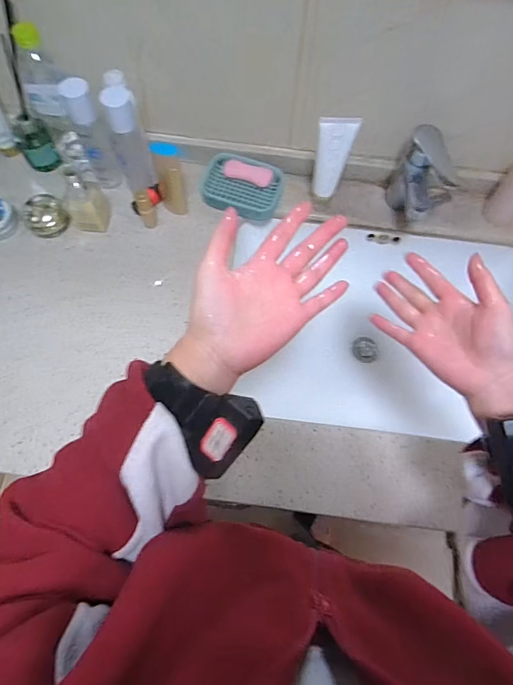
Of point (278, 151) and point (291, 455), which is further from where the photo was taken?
point (278, 151)

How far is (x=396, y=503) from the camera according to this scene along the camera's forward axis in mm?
553

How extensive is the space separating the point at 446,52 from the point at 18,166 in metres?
0.864

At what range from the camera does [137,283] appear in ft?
2.228

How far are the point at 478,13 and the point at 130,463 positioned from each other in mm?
813

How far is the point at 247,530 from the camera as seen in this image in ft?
1.008

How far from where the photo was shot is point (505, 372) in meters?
0.345

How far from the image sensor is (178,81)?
67.2cm

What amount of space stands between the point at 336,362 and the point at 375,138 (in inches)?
16.56

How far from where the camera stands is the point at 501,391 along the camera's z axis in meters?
0.346

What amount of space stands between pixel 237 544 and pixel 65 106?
2.193 feet

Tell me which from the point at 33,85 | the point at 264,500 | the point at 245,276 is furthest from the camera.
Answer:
the point at 33,85

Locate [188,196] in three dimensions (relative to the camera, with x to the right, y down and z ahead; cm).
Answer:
(-12.4, -26.8, 74.1)

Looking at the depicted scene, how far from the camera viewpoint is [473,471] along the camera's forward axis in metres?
0.357

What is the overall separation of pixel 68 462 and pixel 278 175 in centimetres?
61.5

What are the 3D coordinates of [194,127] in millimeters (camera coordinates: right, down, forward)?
(-111, -383, 724)

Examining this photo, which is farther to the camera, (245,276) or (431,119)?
(431,119)

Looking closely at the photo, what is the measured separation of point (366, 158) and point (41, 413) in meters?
0.697

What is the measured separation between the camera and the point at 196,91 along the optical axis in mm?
688

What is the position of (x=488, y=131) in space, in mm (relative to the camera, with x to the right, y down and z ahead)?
(431, -391, 751)

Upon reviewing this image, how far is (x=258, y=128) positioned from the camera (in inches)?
28.67

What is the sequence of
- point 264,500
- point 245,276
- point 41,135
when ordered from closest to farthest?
point 245,276 → point 264,500 → point 41,135

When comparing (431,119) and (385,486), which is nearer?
(385,486)
